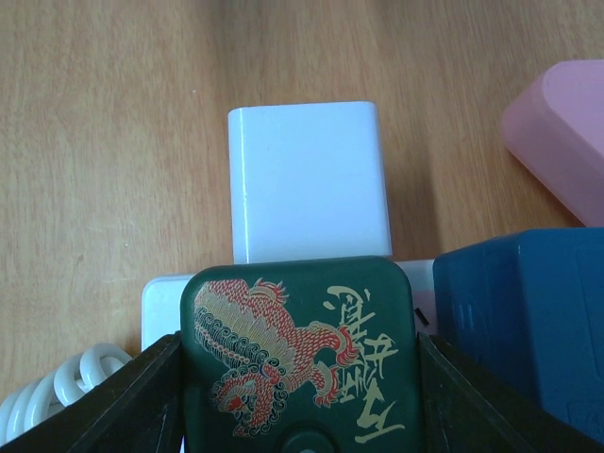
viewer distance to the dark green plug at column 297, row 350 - 8.4 centimeters
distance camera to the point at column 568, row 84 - 13.4 centimeters
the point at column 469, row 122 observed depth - 18.9 centimeters
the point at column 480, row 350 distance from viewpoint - 11.1 centimeters
